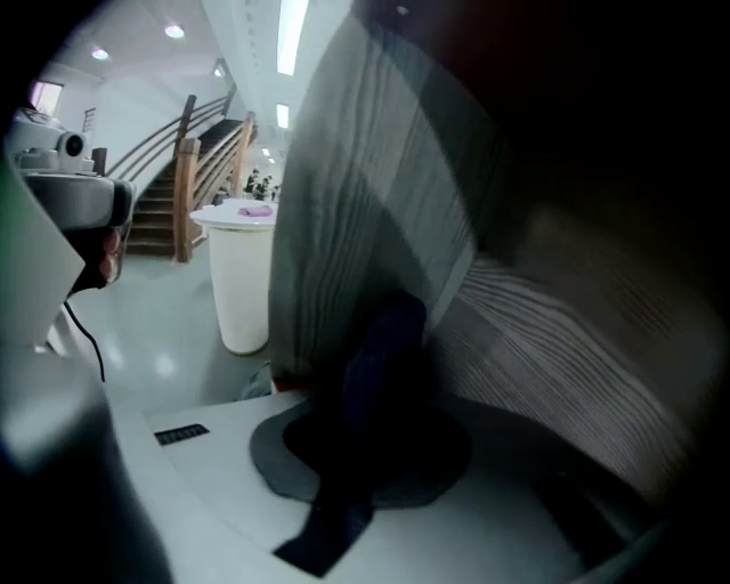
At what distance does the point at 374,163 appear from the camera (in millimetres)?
63

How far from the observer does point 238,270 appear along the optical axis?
60.1cm

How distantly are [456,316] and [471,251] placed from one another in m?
0.05

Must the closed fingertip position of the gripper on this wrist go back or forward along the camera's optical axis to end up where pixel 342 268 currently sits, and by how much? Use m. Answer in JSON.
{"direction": "back", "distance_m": 0.023}

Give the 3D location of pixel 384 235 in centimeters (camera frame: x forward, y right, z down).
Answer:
(8.2, 0.9, -2.7)

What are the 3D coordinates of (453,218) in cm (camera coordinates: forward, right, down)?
(9.2, 5.2, -4.3)

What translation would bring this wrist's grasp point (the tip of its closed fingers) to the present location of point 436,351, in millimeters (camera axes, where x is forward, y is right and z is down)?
(38, 70, 3)

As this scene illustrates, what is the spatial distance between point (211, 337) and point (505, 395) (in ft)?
4.04

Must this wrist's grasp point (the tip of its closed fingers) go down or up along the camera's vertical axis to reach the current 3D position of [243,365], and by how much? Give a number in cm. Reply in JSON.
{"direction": "down", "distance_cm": 33.2}

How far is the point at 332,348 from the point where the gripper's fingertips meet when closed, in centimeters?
2.1

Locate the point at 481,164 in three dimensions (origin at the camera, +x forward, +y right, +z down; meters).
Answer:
(0.079, 0.070, -0.076)

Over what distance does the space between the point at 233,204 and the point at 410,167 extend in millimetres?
974

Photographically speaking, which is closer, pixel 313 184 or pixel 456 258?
pixel 313 184

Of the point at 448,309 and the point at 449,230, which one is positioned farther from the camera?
the point at 448,309

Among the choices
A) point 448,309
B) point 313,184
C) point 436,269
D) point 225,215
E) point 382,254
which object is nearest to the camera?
point 313,184

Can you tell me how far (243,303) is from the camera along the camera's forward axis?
2.206 ft

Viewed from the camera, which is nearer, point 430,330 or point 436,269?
point 436,269

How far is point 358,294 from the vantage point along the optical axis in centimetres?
9.5

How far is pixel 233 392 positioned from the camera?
1.972 feet

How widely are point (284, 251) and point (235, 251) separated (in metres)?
0.69

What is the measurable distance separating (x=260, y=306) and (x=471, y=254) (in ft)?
2.76

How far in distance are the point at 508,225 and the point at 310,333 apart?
0.15 metres

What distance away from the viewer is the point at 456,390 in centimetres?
12.1

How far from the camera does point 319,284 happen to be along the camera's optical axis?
83 mm

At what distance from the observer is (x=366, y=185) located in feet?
0.22

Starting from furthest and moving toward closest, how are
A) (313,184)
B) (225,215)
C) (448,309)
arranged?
1. (225,215)
2. (448,309)
3. (313,184)

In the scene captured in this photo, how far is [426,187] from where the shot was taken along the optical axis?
0.08 m
